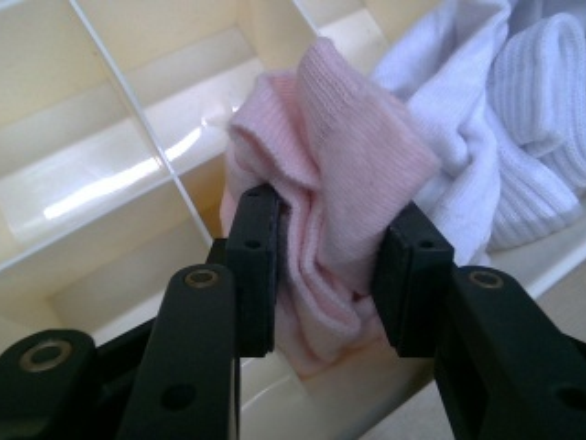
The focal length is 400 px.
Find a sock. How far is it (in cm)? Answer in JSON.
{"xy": [539, 79], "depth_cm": 9.3}
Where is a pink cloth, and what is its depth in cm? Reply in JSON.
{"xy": [293, 125], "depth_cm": 9.4}
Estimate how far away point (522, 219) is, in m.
0.100
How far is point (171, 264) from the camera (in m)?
0.143
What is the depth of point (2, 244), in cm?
12.7
